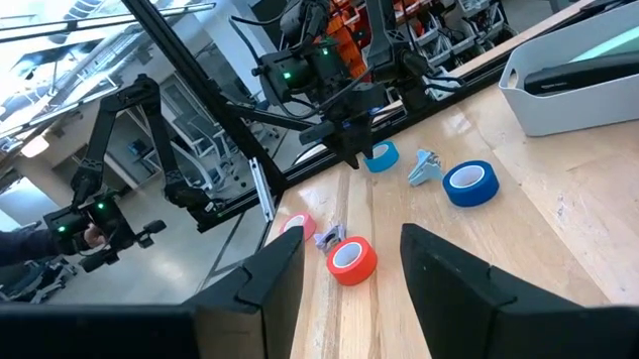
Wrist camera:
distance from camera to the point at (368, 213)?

About 50.7 cm from the camera.

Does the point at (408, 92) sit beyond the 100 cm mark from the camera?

no

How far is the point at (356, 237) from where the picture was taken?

Estimated at 43.0 cm.

